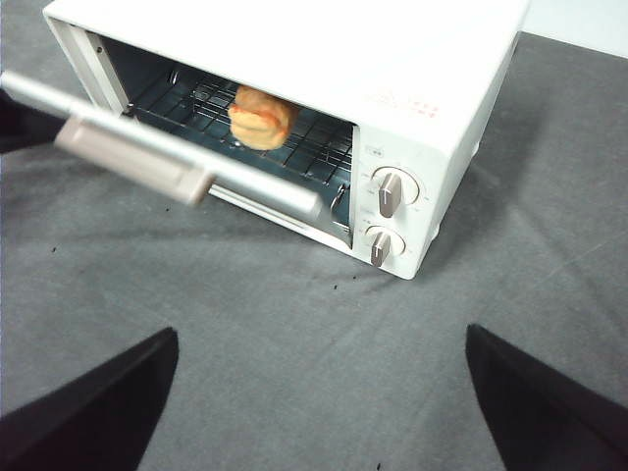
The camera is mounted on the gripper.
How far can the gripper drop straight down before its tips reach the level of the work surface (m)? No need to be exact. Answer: 0.29 metres.
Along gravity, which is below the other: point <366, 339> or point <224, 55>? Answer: Point <366, 339>.
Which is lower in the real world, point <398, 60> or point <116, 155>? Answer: Point <116, 155>.
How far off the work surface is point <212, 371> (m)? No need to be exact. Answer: 0.00 metres.
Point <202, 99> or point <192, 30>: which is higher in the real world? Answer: Point <192, 30>.
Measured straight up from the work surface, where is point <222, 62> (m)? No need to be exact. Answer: 0.21 metres.
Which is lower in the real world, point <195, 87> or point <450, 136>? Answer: Point <195, 87>.
